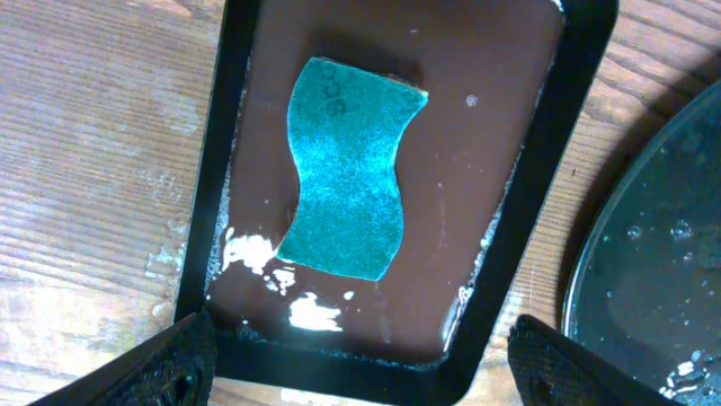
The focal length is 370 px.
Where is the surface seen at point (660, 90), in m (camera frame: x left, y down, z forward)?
(-0.195, -0.074, 0.237)

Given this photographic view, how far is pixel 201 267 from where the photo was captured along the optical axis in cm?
22.6

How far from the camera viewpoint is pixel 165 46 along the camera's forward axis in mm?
208

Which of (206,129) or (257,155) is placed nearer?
(206,129)

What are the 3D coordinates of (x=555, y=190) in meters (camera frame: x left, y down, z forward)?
(-0.131, -0.009, 0.249)

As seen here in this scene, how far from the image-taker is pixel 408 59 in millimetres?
215

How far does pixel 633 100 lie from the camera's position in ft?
0.78

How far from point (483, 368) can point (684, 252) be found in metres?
0.17

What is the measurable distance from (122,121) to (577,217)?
302 millimetres

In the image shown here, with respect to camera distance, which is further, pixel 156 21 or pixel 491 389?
pixel 491 389

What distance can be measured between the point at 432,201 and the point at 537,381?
16.1 cm

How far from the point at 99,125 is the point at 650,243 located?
1.217 feet

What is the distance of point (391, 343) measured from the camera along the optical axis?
0.26 meters

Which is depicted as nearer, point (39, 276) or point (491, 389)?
point (39, 276)

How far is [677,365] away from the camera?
0.938 ft

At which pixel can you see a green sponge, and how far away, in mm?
(343, 169), 203 mm

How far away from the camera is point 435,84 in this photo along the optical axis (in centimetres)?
22.0

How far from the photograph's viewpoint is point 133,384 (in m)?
0.06
